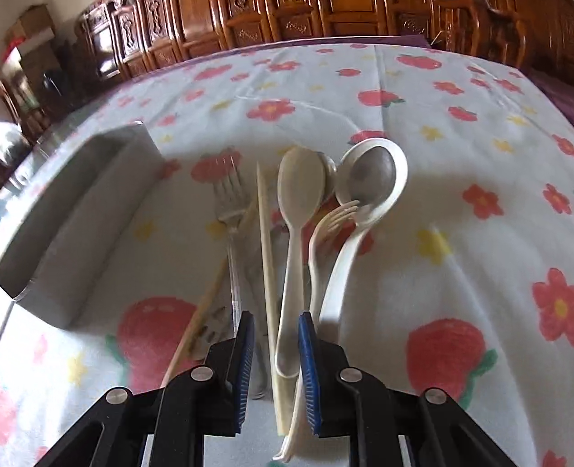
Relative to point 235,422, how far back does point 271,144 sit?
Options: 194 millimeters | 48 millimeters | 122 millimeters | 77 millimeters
194 millimeters

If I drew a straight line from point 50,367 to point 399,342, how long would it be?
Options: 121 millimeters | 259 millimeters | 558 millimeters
259 millimeters

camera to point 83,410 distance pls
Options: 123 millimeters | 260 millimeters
123 millimeters

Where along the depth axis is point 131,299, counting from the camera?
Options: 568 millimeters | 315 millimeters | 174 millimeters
174 millimeters

